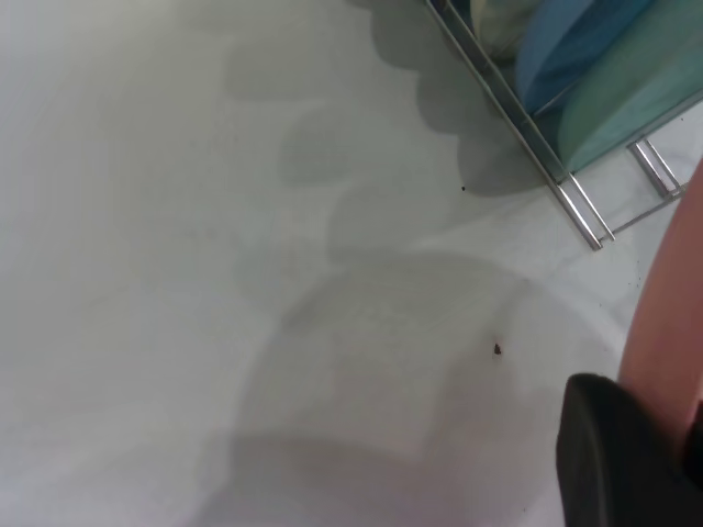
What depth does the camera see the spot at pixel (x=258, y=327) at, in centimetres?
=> about 23.4 centimetres
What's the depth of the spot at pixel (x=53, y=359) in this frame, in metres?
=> about 0.199 metres
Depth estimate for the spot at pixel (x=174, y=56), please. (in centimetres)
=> about 25.9 centimetres
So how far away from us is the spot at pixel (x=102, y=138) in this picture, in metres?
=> about 0.233 metres
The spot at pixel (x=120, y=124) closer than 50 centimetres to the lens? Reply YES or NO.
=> YES
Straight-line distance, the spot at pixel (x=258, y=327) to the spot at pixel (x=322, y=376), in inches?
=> about 1.1 inches
